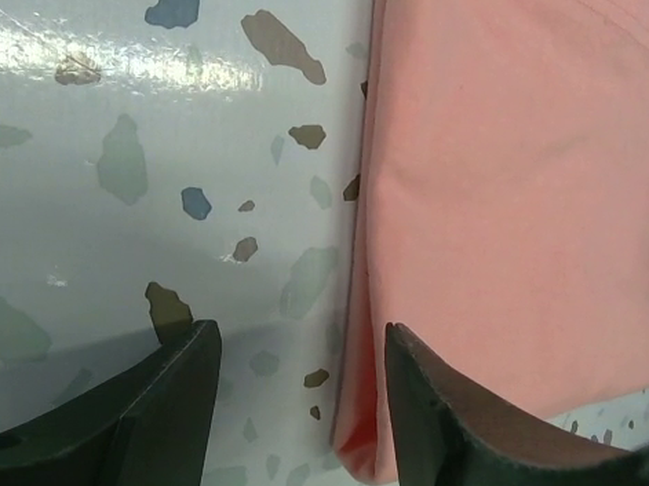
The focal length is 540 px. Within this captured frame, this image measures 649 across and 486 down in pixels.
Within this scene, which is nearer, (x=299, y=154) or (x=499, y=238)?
(x=299, y=154)

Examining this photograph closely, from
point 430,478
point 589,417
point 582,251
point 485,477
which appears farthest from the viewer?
point 589,417

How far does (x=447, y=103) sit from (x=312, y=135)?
1.93 inches

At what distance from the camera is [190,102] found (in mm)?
139

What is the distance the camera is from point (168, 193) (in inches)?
5.47

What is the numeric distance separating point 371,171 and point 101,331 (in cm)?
9.0

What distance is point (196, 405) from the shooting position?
0.118 metres

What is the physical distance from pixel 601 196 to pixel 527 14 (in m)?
0.099

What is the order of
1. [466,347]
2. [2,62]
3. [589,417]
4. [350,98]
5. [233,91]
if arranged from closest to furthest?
[2,62] → [233,91] → [350,98] → [466,347] → [589,417]

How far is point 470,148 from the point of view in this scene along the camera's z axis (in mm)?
190

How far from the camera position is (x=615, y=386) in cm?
26.4

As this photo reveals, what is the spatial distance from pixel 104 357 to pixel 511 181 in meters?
0.159

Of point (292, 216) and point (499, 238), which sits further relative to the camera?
point (499, 238)

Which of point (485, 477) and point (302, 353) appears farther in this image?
point (302, 353)

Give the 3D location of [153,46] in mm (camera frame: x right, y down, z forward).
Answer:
(-42, -48, 131)

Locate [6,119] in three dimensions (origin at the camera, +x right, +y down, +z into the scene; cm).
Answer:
(-6.8, -2.6, 11.4)

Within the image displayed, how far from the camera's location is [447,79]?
0.585 ft

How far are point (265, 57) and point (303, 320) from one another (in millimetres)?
81

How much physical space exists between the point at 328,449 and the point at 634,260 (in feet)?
0.635

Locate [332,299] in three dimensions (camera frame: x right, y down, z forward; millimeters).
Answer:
(3, 19, 179)

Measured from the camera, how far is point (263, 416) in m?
0.168

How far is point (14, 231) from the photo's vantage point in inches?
4.66

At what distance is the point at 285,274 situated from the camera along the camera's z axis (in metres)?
0.166
